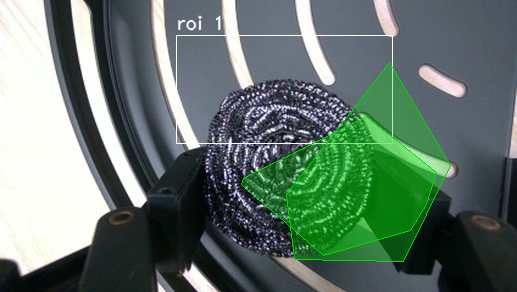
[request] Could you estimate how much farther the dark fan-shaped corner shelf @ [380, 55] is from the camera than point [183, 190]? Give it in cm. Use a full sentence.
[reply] The difference in camera distance, the dark fan-shaped corner shelf @ [380, 55] minus point [183, 190], is 7.0 centimeters.
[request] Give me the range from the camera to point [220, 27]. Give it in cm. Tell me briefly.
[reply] The camera sees point [220, 27] at a depth of 14.3 centimeters.
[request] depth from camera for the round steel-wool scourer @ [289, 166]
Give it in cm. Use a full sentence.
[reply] The camera's distance to the round steel-wool scourer @ [289, 166] comes out to 6.6 centimeters.
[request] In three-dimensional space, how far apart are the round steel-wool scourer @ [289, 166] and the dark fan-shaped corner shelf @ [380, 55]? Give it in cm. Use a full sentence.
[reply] The distance from the round steel-wool scourer @ [289, 166] to the dark fan-shaped corner shelf @ [380, 55] is 10.2 centimeters.
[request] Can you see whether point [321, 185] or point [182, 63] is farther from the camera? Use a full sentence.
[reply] Comparing point [321, 185] with point [182, 63], the object at greater depth is point [182, 63].
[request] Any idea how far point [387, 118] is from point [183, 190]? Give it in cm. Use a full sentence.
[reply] The real-world distance between point [387, 118] and point [183, 190] is approximately 11.1 centimeters.
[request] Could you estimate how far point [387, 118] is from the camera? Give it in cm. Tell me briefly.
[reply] Point [387, 118] sits 13.4 centimeters from the camera.
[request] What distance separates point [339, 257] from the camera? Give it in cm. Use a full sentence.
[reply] In this image, the depth of point [339, 257] is roughly 13.4 centimeters.
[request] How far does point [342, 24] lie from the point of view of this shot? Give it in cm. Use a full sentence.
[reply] The estimated depth of point [342, 24] from the camera is 13.7 centimeters.
